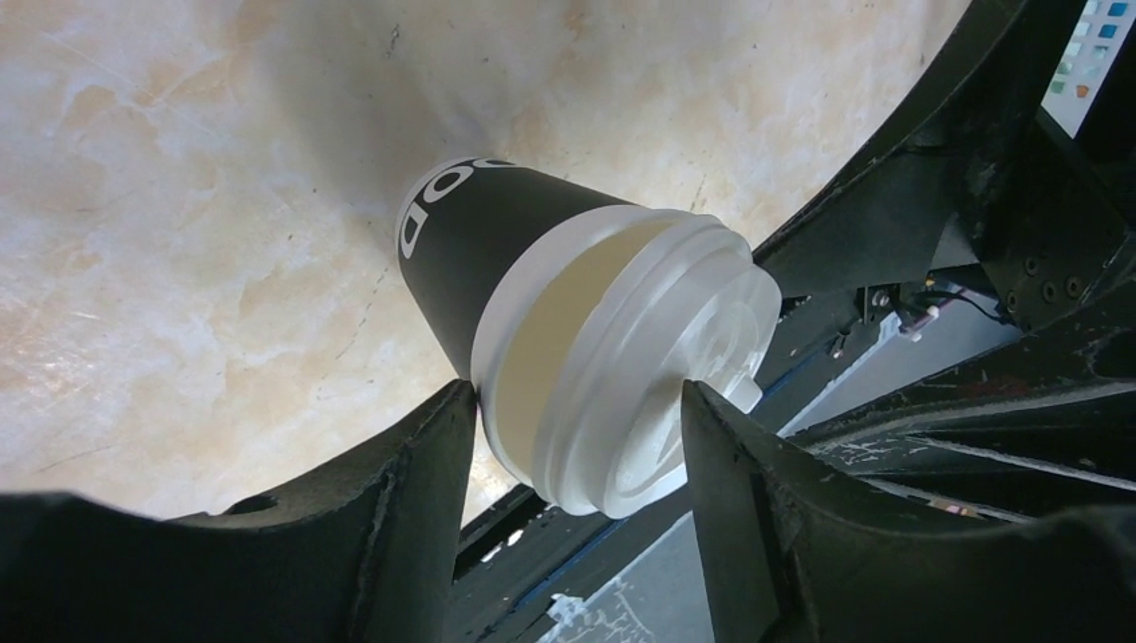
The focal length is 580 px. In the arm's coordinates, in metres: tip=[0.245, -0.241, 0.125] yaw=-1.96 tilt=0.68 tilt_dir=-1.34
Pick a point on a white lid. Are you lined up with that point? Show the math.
White lid: pixel (679, 324)
Going straight down, the gripper lands at: (577, 396)
Error right in the picture: about 0.017 m
Error up in the picture: about 0.024 m
Picture right, in the arm's axes = (cos(yaw), sin(yaw)) = (cos(-1.96), sin(-1.96)) = (-0.379, -0.925)
Picture up, in the arm's axes = (-sin(yaw), cos(yaw)) = (0.925, -0.379)
Move = error right * picture right + error up * picture up = 0.017 * (-0.379, -0.925) + 0.024 * (0.925, -0.379) = (0.016, -0.025) m
Target = tip + move = (0.245, -0.241) + (0.016, -0.025) = (0.261, -0.266) m
Length of the move = sqrt(0.016^2 + (-0.025)^2) = 0.030 m
Lined up (within 0.02 m)? 0.030 >= 0.02, so no
